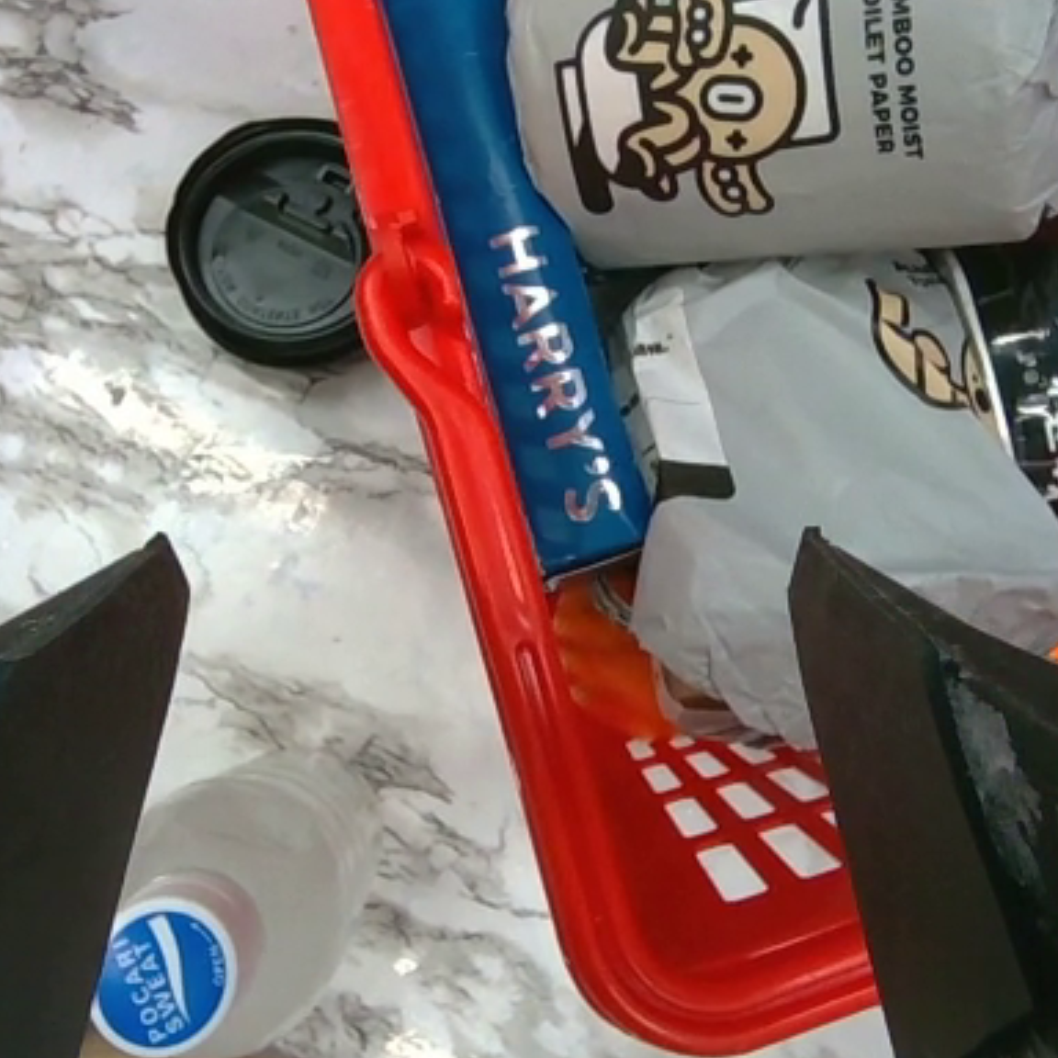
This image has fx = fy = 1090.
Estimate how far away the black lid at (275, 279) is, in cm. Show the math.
Physical size: about 9.4 cm
Edge pixels: (236, 130), (298, 364)
Size in pixels = sqrt((298 - 236)^2 + (364 - 130)^2) = 242 px
Depth = focal length * physical size / size in pixels = 1090 * 9.4 / 242 = 42.3 cm
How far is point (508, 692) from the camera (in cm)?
19.4
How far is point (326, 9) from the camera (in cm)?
22.6
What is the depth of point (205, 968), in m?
0.206
